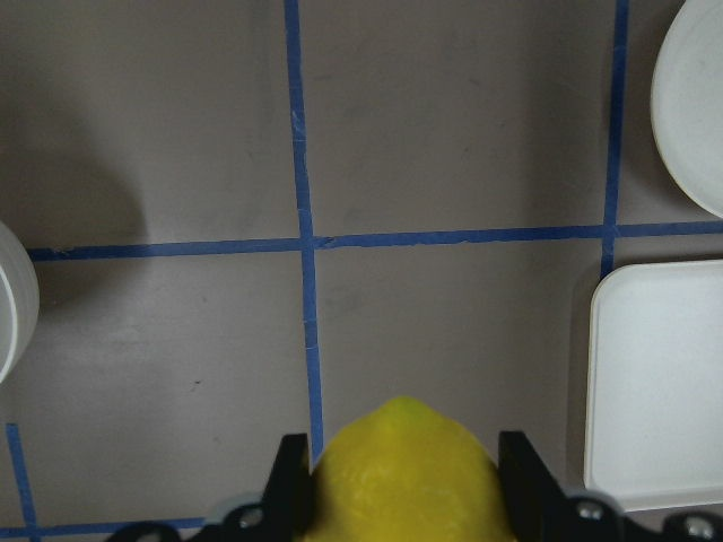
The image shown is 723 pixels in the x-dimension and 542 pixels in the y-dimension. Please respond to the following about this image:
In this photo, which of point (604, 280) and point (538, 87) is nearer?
point (538, 87)

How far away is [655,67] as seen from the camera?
1.203 feet

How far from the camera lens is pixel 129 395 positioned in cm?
42.2

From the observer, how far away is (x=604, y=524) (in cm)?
10.5

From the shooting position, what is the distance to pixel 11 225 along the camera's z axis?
1.271ft

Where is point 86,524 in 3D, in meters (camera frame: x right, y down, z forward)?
(-0.237, 0.217, 0.447)

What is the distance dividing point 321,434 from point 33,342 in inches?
9.38

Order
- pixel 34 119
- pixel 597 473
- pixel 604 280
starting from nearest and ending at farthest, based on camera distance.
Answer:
1. pixel 34 119
2. pixel 604 280
3. pixel 597 473

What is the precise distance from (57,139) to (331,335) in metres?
0.247

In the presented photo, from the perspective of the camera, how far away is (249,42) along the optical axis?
36.7 centimetres

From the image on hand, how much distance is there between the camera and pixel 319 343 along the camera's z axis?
16.54 inches

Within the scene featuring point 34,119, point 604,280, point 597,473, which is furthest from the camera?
point 597,473

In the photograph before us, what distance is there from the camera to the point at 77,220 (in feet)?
1.276

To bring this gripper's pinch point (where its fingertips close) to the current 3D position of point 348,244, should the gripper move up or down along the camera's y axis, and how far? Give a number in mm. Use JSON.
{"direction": "up", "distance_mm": 78}

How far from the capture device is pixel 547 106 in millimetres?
388

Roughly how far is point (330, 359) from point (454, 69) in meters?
0.240

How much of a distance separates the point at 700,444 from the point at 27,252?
0.574 meters

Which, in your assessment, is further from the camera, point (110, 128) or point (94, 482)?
point (94, 482)

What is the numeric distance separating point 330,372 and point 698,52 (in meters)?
0.366

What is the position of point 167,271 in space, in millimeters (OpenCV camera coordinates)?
(-149, 0, 401)

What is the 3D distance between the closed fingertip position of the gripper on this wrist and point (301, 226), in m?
0.262

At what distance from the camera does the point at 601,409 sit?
44.3cm

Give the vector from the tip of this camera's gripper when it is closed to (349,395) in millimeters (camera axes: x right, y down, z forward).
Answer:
(-23, 45, 272)

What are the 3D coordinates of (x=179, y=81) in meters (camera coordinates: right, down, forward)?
(-0.130, -0.134, 0.371)

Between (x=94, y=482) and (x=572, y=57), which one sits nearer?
(x=572, y=57)

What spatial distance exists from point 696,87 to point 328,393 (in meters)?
0.366

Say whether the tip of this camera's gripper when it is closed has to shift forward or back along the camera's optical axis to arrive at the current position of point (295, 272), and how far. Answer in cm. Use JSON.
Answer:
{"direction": "forward", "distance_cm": 24.6}
